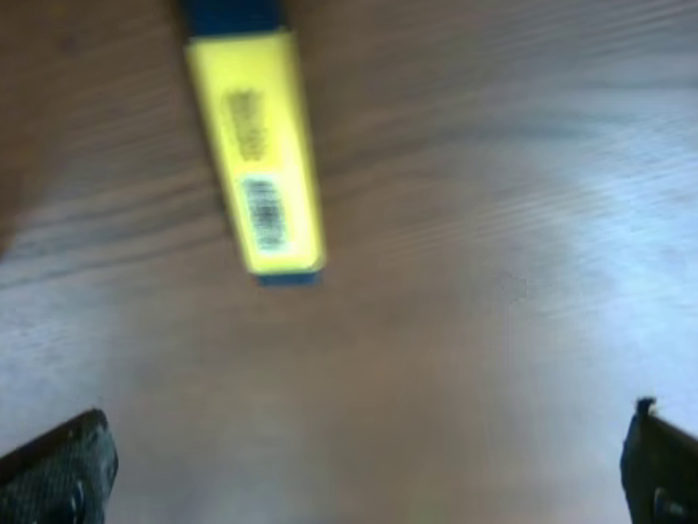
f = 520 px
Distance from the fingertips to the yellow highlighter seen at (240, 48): 3.9 in.
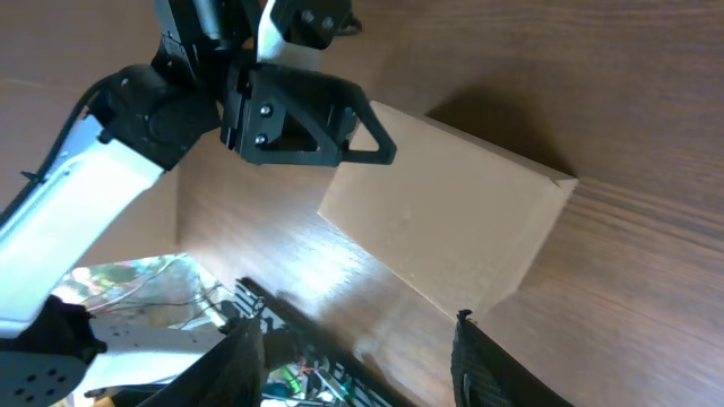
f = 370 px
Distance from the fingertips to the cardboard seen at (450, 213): 9.3 in.
